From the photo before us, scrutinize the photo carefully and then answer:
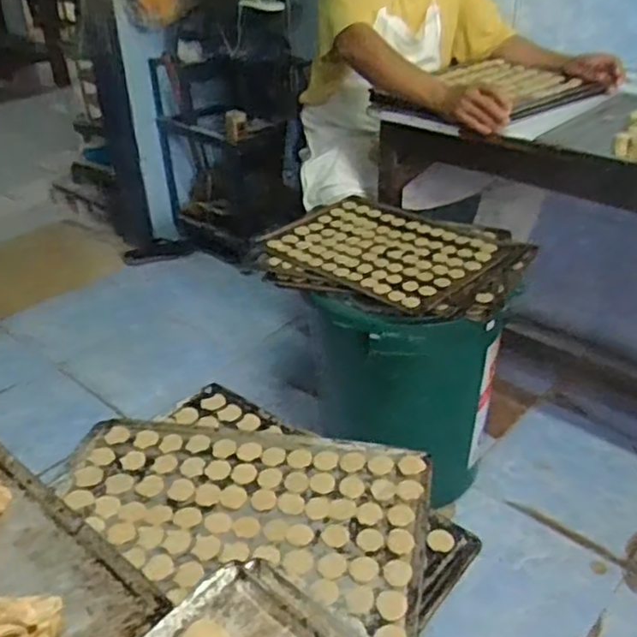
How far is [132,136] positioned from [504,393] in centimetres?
162.1

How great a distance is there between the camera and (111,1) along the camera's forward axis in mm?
2218

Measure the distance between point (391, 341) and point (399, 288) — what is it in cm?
10.1

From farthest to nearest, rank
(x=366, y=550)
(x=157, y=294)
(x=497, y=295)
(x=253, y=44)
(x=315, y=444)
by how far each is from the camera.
(x=157, y=294) → (x=253, y=44) → (x=497, y=295) → (x=315, y=444) → (x=366, y=550)

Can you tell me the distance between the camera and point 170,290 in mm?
2482

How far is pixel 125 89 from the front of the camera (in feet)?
7.832

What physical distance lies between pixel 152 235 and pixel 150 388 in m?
0.898

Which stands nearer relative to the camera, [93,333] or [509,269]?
[509,269]

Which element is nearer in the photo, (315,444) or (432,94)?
(315,444)

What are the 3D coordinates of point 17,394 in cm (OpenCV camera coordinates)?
(-91.1, 22.9, 205.8)

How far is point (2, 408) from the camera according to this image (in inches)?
78.57

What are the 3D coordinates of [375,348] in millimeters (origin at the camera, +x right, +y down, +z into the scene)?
(109, 56, 1287)

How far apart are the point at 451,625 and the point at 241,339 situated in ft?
3.569

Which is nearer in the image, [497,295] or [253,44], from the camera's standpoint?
[497,295]

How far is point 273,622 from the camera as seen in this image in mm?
463

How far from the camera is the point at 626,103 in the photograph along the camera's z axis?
1361mm

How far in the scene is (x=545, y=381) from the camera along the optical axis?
6.231 feet

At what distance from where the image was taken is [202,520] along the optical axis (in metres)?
0.797

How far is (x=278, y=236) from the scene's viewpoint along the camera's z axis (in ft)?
4.808

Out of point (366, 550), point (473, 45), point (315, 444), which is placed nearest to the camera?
point (366, 550)

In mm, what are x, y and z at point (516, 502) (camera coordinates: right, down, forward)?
(484, 448, 1647)

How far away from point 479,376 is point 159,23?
5.414 feet

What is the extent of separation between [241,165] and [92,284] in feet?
2.397
